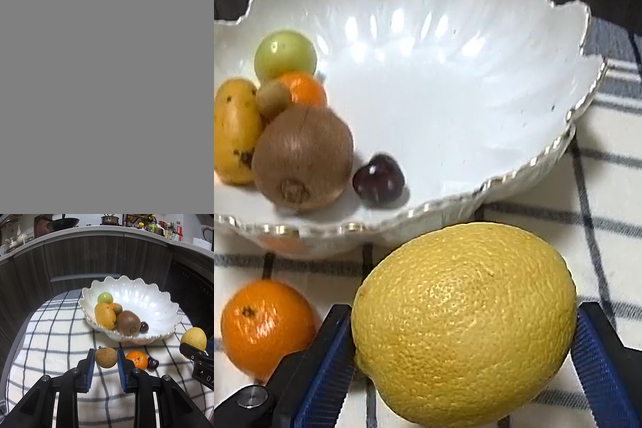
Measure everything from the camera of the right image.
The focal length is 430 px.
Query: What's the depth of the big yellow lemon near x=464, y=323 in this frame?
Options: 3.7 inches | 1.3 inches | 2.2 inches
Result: 3.7 inches
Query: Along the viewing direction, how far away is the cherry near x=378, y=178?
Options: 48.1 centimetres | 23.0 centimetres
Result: 23.0 centimetres
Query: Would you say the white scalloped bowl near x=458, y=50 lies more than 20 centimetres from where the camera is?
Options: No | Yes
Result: Yes
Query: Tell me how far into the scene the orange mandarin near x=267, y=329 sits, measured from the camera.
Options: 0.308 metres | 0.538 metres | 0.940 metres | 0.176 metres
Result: 0.176 metres
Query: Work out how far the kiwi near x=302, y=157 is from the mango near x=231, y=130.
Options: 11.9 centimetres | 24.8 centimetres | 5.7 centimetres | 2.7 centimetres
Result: 5.7 centimetres
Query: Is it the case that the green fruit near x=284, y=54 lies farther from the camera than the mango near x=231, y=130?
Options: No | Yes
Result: Yes
